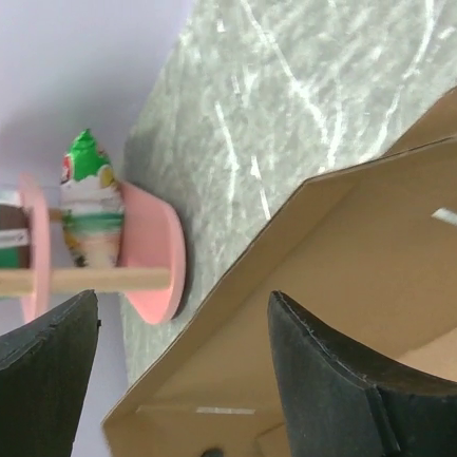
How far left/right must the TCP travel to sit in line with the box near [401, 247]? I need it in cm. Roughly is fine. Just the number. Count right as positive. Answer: 9
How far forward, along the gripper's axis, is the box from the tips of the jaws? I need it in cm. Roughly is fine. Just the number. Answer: 3
